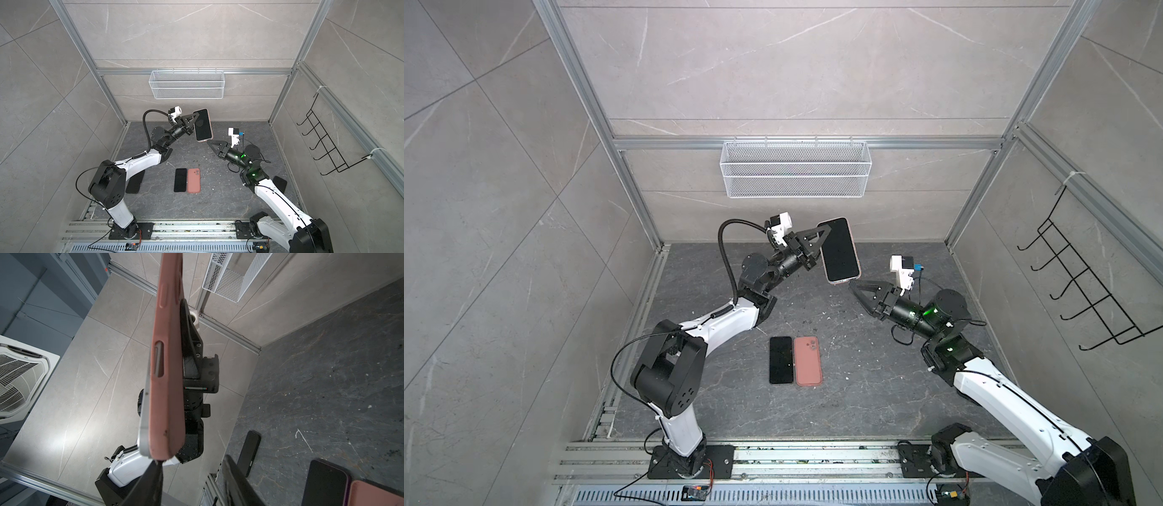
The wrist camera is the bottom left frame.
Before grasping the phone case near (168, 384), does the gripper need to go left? yes
